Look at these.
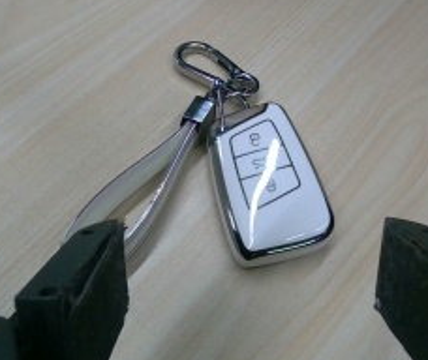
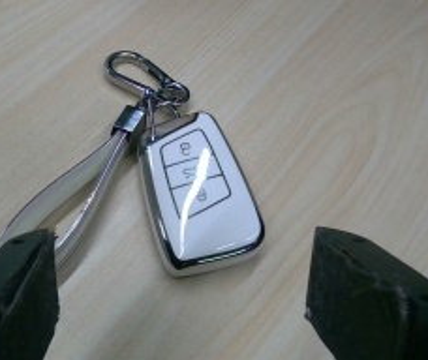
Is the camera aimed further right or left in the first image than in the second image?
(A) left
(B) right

A

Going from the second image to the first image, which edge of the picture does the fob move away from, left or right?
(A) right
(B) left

B

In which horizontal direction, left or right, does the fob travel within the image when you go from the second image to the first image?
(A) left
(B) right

B

